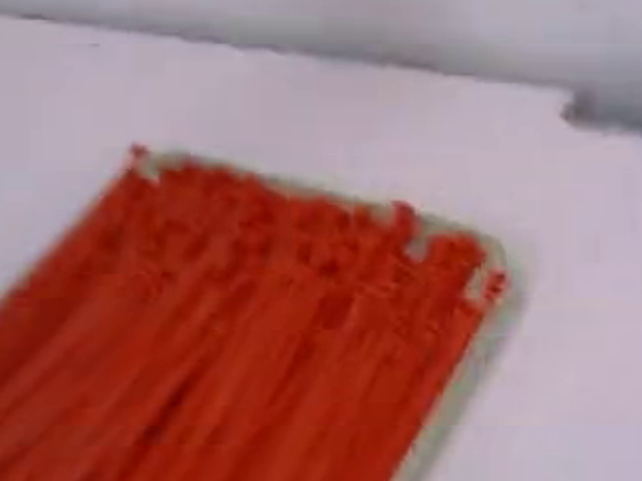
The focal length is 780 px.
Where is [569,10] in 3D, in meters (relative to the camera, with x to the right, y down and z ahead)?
(0.144, -0.133, 0.445)

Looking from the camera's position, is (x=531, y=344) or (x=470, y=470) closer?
(x=470, y=470)

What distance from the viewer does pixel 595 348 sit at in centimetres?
33.4

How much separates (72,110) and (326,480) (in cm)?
38.5

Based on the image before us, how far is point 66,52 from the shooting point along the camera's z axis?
65.8 centimetres

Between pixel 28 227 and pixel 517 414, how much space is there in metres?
0.329

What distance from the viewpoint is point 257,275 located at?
15.61 inches

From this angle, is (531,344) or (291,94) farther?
(291,94)

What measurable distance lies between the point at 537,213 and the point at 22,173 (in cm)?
35.0

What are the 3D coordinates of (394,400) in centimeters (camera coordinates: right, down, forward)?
(3.1, 6.8, 33.0)

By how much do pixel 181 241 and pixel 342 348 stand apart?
0.124 meters

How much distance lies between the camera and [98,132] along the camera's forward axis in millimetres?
557

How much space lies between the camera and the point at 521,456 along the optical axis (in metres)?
0.308

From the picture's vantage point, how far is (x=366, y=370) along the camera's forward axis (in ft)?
1.121

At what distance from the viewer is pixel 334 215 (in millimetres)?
416

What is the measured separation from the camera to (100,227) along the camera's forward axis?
0.460 metres

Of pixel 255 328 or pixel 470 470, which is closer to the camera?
pixel 470 470

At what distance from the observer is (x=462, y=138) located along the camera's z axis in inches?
17.90

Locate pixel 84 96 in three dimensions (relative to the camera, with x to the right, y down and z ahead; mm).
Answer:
(-179, -109, 599)

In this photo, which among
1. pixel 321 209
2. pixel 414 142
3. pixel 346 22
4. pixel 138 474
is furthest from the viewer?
pixel 346 22

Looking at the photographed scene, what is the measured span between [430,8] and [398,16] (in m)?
0.027

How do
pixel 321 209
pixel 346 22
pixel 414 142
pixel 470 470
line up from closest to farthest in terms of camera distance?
pixel 470 470 → pixel 321 209 → pixel 414 142 → pixel 346 22

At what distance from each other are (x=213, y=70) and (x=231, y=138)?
0.298 ft
